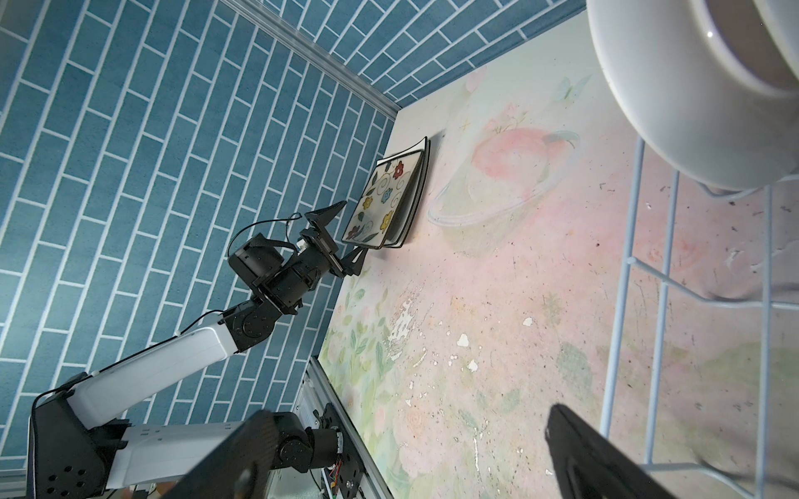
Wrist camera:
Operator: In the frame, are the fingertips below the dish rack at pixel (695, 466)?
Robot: No.
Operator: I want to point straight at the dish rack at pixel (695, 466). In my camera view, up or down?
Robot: Down.
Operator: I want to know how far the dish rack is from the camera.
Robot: About 20.0 centimeters.
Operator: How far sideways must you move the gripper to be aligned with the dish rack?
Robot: Right 20.8 centimeters.
